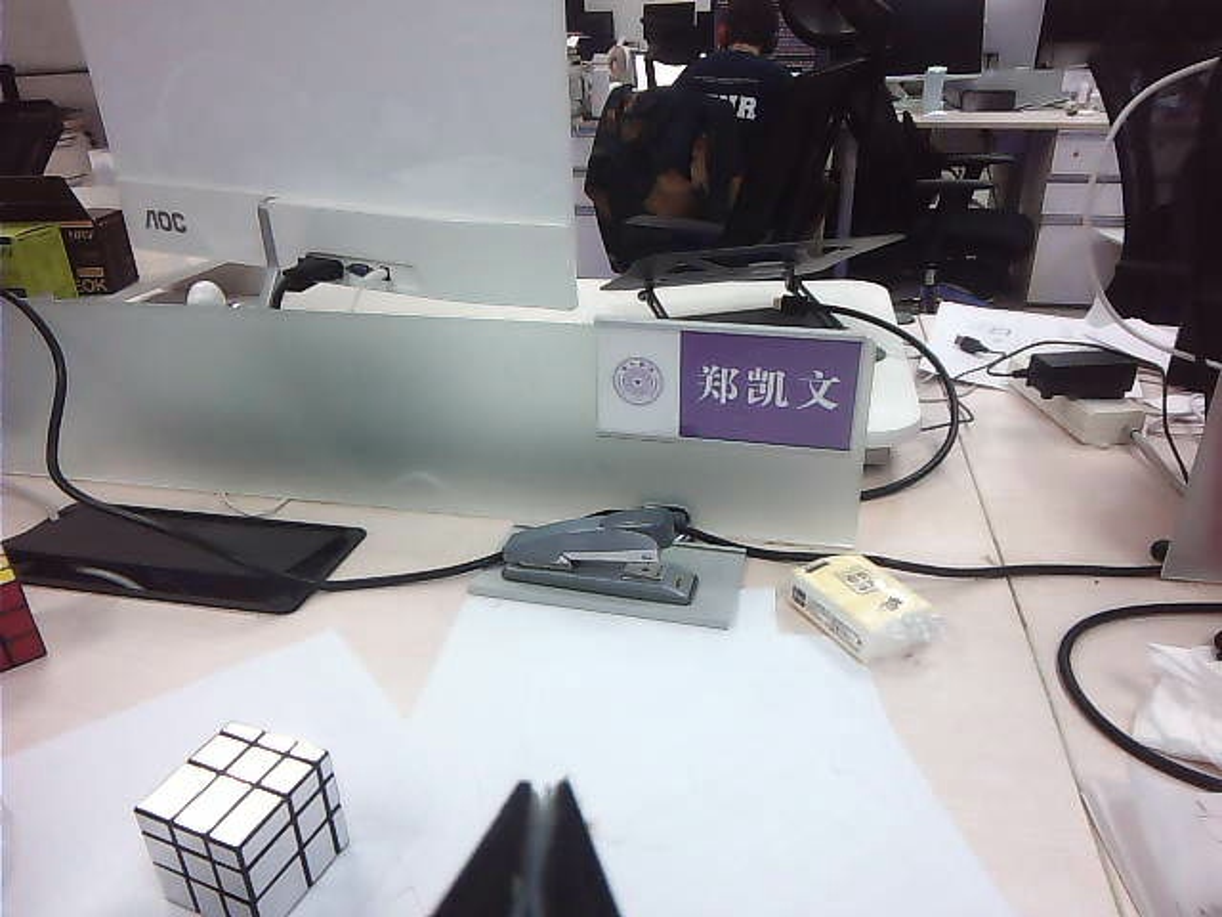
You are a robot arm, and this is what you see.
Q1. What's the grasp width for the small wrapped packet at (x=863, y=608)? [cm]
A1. 5.5

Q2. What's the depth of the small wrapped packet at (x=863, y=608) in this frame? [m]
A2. 0.529

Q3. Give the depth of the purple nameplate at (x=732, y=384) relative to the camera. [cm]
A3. 59.4

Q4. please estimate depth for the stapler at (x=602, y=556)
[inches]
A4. 23.0

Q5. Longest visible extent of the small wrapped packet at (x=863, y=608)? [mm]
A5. 84

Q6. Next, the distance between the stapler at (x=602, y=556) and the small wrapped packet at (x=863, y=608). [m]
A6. 0.171

